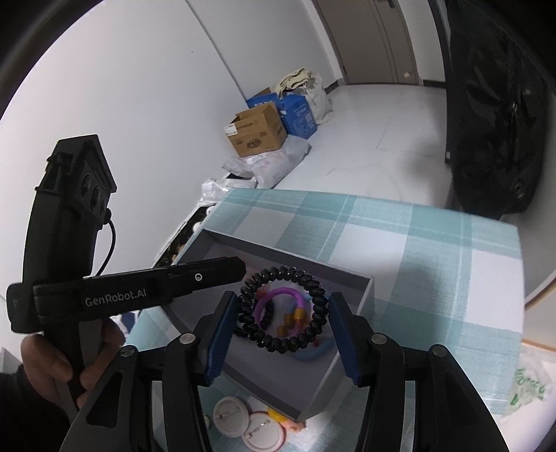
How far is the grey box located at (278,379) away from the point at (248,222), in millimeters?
210

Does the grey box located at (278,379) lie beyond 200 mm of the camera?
No.

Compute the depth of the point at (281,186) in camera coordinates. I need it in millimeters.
1051

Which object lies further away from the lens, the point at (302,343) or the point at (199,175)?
point at (199,175)

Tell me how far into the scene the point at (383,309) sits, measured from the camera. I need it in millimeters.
162

